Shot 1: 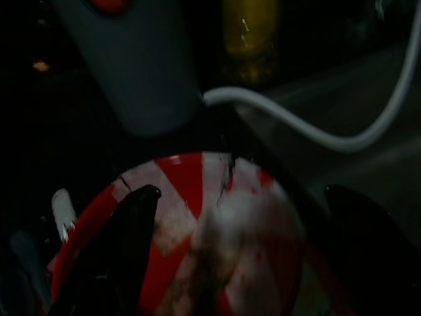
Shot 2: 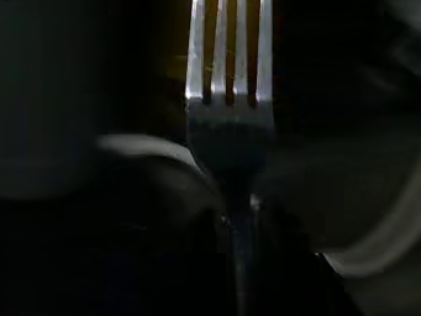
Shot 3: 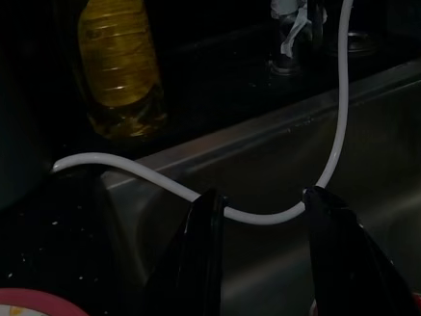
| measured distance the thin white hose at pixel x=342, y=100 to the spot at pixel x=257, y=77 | 10.7 cm |
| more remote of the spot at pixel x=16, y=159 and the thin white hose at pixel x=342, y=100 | The thin white hose at pixel x=342, y=100 |
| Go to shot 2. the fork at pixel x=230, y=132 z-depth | 12.1 cm |
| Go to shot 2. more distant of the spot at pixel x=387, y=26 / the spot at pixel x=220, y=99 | The spot at pixel x=387, y=26 |
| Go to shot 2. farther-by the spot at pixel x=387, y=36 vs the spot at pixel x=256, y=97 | 35.2 cm |
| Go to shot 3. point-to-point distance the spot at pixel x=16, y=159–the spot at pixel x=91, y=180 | 6.6 cm |
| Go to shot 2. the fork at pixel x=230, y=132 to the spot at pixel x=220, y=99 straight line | 0.8 cm |
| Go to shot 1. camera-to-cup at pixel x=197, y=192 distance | 21.1 cm |
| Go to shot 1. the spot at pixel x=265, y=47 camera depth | 39.1 cm |
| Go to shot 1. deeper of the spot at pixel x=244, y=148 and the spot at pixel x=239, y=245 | The spot at pixel x=244, y=148 |
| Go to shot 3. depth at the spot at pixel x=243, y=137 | 43.0 cm |
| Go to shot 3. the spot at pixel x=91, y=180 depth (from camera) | 37.4 cm |
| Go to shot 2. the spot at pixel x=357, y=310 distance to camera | 7.7 cm |
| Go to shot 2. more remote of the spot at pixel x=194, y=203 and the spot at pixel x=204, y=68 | The spot at pixel x=194, y=203 |
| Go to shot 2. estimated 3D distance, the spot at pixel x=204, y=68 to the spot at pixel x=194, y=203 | 23.2 cm |
